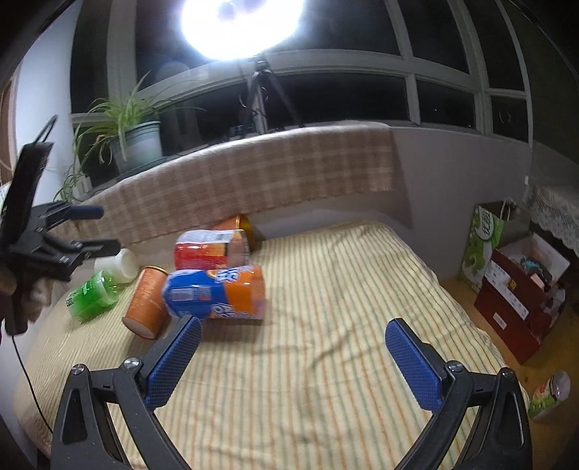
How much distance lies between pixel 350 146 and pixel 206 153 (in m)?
0.249

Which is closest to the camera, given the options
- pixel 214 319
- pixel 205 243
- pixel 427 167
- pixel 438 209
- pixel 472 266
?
pixel 214 319

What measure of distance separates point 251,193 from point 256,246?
0.098 m

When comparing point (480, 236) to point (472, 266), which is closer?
point (480, 236)

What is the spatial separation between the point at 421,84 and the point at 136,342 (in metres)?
1.650

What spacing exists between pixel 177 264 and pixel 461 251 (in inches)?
28.31

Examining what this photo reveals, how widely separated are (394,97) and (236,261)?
1319 millimetres

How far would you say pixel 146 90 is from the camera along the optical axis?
0.744 metres

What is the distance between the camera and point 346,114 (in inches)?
39.65

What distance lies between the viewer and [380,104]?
3.231 ft

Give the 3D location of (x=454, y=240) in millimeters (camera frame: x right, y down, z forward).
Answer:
(461, -29, 503)

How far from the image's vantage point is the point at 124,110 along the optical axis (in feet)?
1.072

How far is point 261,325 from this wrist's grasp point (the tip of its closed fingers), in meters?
0.134

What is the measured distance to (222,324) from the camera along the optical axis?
0.843ft

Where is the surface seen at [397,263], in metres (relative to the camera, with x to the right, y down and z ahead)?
(0.156, 0.018, 0.299)

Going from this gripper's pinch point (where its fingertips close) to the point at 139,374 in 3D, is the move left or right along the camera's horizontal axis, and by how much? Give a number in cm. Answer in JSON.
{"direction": "left", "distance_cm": 5.6}

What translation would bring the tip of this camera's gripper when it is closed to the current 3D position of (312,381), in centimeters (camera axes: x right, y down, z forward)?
(1.9, 8.3, 5.0)

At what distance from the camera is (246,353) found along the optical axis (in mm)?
217

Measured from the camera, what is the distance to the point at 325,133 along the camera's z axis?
1.107 feet

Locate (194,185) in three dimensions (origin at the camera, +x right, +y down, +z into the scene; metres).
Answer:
(-0.170, -0.116, 0.353)

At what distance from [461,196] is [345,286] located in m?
0.438

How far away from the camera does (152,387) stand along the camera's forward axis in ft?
0.184

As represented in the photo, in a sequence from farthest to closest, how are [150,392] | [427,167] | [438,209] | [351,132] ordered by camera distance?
[438,209]
[427,167]
[351,132]
[150,392]

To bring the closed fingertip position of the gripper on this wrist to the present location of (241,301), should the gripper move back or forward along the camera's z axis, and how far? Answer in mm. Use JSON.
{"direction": "forward", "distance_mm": 95}

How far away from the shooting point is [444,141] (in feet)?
1.165

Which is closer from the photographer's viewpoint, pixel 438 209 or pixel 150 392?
pixel 150 392

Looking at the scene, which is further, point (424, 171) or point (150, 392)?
point (424, 171)
